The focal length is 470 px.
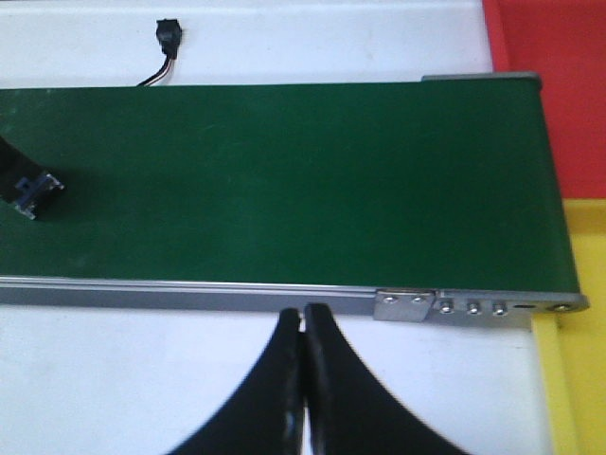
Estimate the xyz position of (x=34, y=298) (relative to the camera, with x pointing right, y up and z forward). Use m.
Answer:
(-0.184, -0.056, 0.327)

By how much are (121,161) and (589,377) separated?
0.34 m

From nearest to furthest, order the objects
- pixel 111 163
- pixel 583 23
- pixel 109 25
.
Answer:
pixel 111 163, pixel 583 23, pixel 109 25

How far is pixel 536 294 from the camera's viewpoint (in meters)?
0.25

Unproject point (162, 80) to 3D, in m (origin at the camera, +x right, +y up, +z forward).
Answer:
(-0.127, 0.126, 0.434)

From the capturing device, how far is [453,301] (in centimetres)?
26.1

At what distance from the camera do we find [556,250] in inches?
10.33

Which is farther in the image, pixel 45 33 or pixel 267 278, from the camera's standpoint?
pixel 45 33

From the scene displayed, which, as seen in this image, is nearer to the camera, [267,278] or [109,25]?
[267,278]

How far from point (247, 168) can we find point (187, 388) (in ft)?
0.50

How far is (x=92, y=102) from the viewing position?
1.117ft

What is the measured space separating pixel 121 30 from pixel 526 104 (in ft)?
1.24

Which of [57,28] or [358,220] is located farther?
[57,28]

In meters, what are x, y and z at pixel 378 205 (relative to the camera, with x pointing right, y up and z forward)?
(0.048, 0.007, 0.285)

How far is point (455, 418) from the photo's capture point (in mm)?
294

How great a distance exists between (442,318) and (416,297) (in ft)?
0.23

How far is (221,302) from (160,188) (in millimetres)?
85

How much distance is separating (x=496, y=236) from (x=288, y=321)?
7.91 inches

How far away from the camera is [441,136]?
30.1cm

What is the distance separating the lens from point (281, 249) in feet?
0.92

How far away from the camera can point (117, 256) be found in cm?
28.7

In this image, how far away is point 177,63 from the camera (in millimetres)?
442

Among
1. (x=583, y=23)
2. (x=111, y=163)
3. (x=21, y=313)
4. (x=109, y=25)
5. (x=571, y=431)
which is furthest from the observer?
(x=109, y=25)
